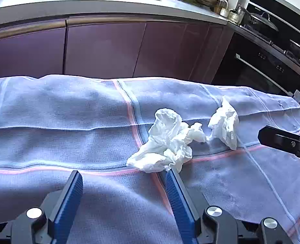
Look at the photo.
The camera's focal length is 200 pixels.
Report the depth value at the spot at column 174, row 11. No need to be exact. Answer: 77 centimetres
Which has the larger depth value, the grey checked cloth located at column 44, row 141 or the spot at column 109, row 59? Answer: The spot at column 109, row 59
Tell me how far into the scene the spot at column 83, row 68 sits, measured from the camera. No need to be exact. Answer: 58 centimetres
